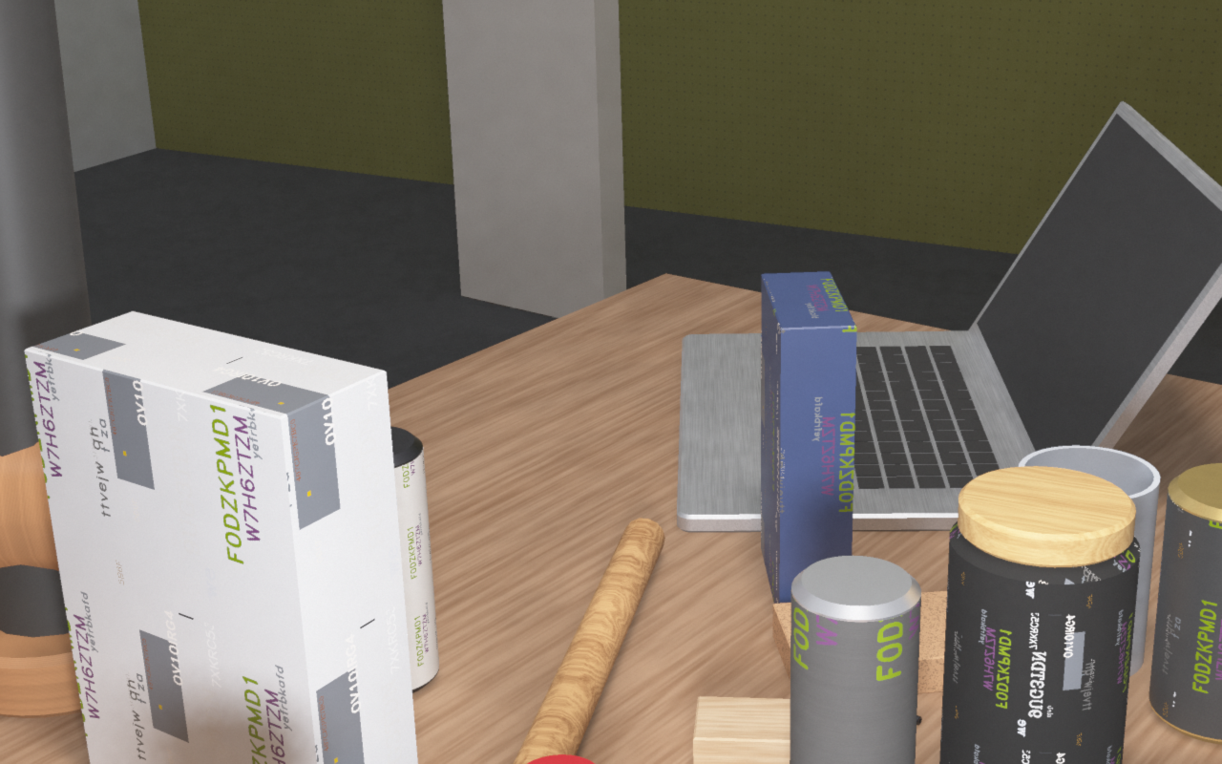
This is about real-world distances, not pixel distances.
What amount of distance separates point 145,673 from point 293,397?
175 mm

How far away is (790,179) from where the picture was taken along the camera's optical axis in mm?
4051

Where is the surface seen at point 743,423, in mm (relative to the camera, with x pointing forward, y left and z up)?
(1194, -91, -29)

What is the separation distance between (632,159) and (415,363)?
3.884 feet

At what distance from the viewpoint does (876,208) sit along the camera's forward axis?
3.961m

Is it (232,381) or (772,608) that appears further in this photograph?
(772,608)

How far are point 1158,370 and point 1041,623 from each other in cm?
34.6

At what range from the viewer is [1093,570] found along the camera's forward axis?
0.707 m

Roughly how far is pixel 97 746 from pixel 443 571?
25.6 centimetres

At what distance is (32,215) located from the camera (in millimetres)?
831

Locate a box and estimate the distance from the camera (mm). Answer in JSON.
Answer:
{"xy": [805, 425], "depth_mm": 906}

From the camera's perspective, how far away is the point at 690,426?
119.2 cm

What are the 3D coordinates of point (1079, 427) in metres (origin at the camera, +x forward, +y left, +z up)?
(1.066, -0.289, -0.028)

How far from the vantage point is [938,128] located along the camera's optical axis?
3822mm

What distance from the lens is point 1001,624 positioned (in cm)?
71.9

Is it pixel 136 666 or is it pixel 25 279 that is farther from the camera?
pixel 25 279

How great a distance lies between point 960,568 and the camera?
73.1 centimetres

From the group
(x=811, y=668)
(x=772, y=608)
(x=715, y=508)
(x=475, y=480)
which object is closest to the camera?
(x=811, y=668)
